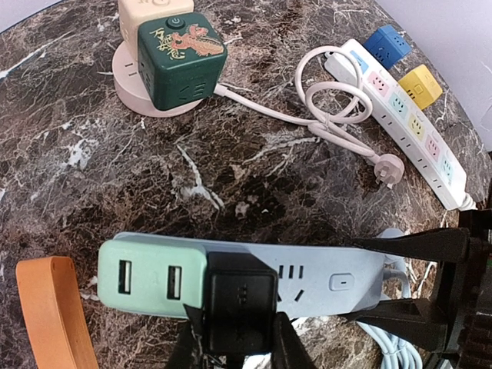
Which side of the photo is the plug at (390, 167) on, left or right? Answer in JSON.

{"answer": "right"}

In a NumPy image array indexed as img[row, col] with row 0 at the top, is the row index of the plug at (390, 167) larger than that of the dark blue socket cube at (385, 45)? Answer in JSON.

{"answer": "yes"}

